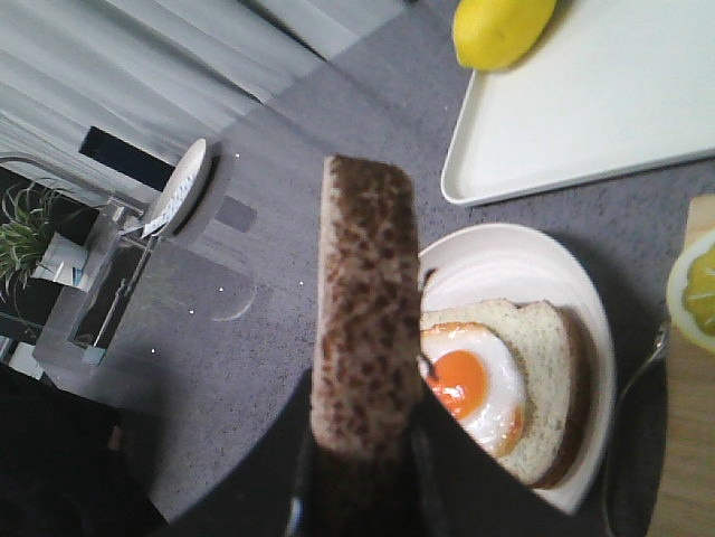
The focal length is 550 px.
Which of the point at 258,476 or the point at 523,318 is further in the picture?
the point at 523,318

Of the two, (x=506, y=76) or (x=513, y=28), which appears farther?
(x=506, y=76)

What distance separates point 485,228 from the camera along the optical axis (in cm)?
33.1

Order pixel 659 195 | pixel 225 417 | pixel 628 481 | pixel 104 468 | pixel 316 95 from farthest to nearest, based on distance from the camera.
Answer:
pixel 316 95
pixel 104 468
pixel 225 417
pixel 659 195
pixel 628 481

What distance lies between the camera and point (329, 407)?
0.085 m

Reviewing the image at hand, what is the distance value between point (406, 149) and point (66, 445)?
546mm

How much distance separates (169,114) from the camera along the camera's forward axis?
3.747ft

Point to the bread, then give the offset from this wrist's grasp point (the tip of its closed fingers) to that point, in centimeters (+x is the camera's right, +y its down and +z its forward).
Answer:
(364,324), offset (-0.1, -2.1, -3.1)

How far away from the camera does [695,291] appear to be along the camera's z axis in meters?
0.226

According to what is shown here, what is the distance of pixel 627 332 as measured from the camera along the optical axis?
0.261m

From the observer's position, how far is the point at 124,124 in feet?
4.133

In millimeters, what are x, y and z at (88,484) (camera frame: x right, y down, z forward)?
(-306, 264, 640)

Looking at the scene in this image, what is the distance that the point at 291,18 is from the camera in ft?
2.503

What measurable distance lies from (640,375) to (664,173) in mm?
108

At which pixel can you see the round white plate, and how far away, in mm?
[604, 369], 238 mm

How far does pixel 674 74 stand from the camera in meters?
0.310

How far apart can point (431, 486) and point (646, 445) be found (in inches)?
7.92

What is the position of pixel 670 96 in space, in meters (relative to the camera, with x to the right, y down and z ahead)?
(0.174, -0.087, 0.305)

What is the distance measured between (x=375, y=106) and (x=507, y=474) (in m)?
0.561
